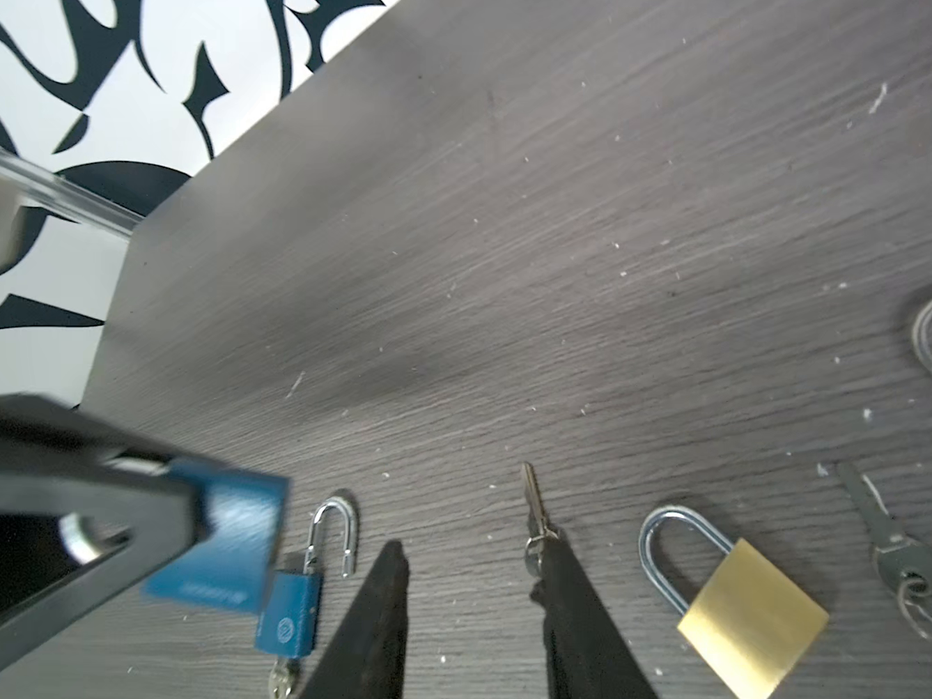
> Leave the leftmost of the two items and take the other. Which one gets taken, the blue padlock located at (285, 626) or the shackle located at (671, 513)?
the shackle
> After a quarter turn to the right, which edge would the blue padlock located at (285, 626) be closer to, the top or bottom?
top
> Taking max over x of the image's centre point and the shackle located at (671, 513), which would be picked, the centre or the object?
the object
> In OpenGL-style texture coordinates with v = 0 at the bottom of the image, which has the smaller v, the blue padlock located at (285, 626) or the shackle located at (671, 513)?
the blue padlock
